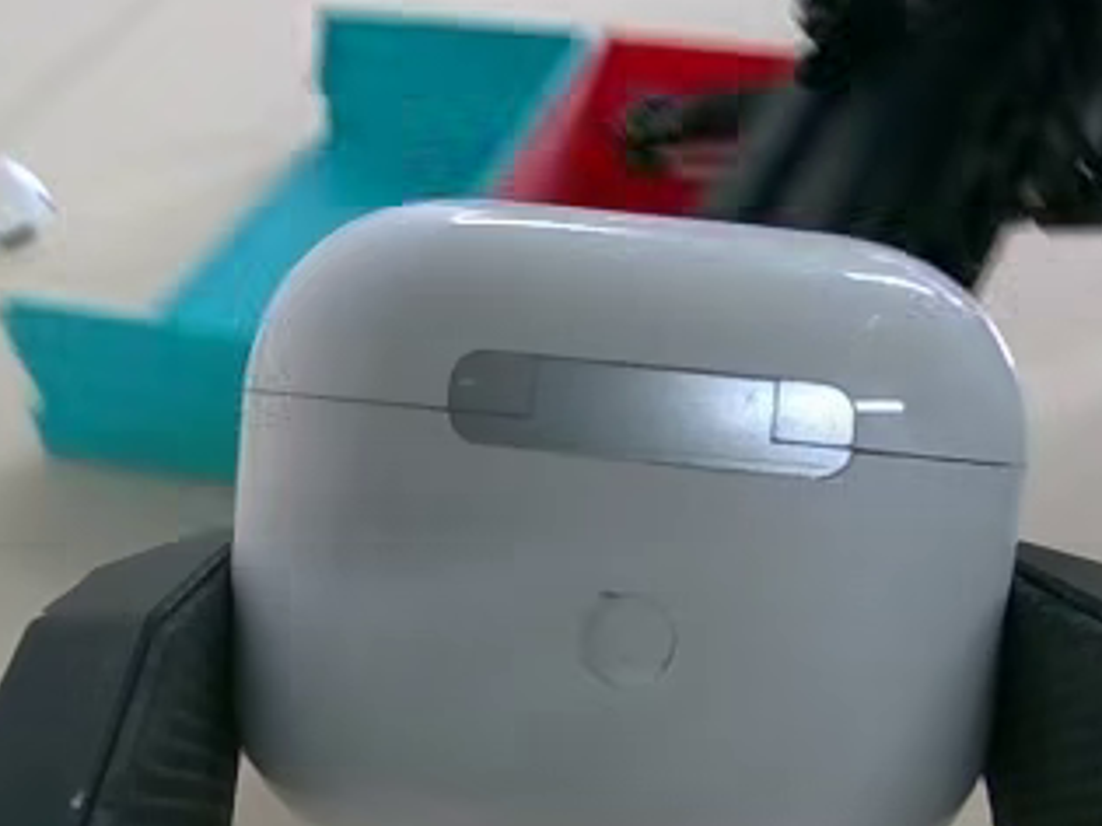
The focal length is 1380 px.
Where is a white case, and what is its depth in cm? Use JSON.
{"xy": [631, 540], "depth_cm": 8.9}
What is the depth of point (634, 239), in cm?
9.0
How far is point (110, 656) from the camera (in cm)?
8.1
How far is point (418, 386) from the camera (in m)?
0.09
